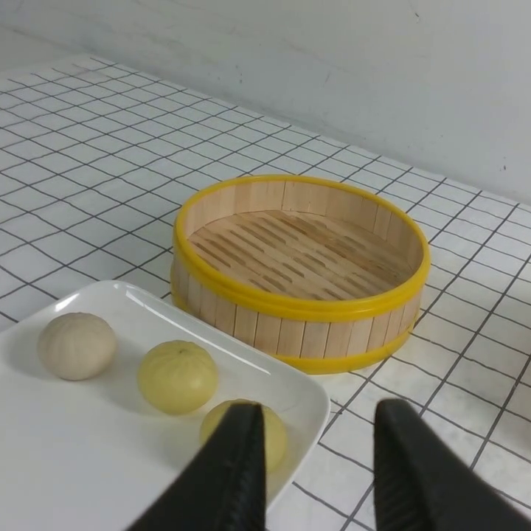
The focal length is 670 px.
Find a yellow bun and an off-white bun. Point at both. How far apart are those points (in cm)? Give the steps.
Yellow bun: pixel (177, 377), depth ≈ 45.0 cm
Off-white bun: pixel (75, 340), depth ≈ 47.0 cm
Offset across the image ≈ 7.8 cm
Depth offset = 47.0 - 45.0 = 2.0 cm
Straight-line distance = √(offset across the image² + depth offset²) = √(7.8² + 2.0²) = 8.1 cm
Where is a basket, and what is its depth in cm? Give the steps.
Position in the image: (302, 262)
Edges: (174, 239), (419, 302)
Span in the image = √((419 - 174)² + (302 - 239)²) = 253 px
True span ≈ 20.6 cm
Depth = focal length × true span / span in the image = 670 × 20.6 / 253 = 54.6 cm
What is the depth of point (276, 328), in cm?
50.5
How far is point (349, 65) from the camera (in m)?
0.87
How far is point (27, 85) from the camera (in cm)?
102.2
